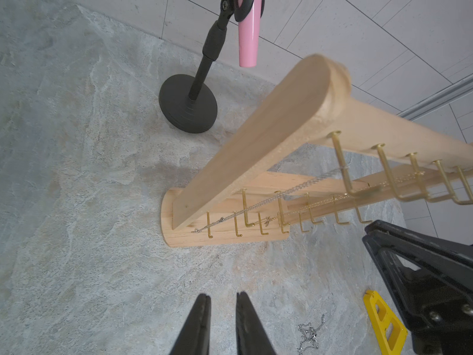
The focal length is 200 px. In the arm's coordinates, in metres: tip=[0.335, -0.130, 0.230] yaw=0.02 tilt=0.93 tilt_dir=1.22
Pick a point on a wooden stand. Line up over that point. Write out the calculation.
Wooden stand: at (309, 111)
Where the gripper would land: (156, 280)
Gap right in the picture: about 0.010 m
Gap up in the picture: about 0.066 m
Picture right, in the arm's axes = (cos(yaw), sin(yaw)) = (cos(0.02), sin(0.02)) = (1.000, 0.020)
Picture up, in the arm's axes = (-sin(yaw), cos(yaw)) = (-0.020, 1.000)
Move = gap right * picture right + gap up * picture up = 0.010 * (1.000, 0.020) + 0.066 * (-0.020, 1.000) = (0.009, 0.066) m
Goal = tip + move = (0.335, -0.130) + (0.009, 0.066) = (0.344, -0.064) m
Length of the move = sqrt(0.009^2 + 0.066^2) = 0.067 m
Already lined up (within 0.02 m)? 0.067 >= 0.02, so no
